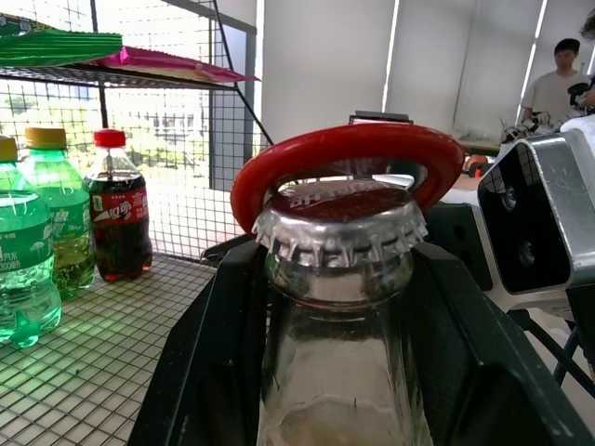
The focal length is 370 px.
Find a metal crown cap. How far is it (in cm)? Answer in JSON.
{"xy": [356, 222], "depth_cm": 6.9}
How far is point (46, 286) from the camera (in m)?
0.289
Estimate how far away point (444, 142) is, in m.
0.071
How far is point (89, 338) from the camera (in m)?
0.302
